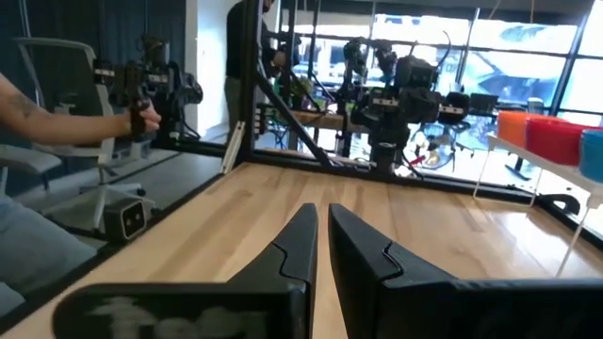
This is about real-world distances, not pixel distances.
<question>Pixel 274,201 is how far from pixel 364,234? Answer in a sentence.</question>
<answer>That's roughly 0.53 m.</answer>
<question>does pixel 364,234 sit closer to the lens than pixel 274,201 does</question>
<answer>yes</answer>
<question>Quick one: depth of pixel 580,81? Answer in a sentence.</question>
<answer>I'd estimate 3.98 m.</answer>
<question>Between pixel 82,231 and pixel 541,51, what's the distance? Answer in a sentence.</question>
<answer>The distance is about 5.47 m.</answer>
